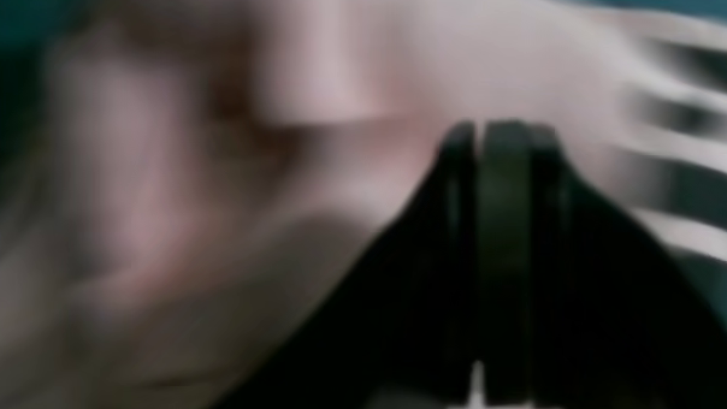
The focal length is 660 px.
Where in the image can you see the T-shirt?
[250,166]

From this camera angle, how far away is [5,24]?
0.267m

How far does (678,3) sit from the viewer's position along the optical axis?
201 mm

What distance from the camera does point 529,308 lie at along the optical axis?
0.091 metres

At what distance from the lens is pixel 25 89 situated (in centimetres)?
25.9

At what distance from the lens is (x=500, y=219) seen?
91 millimetres
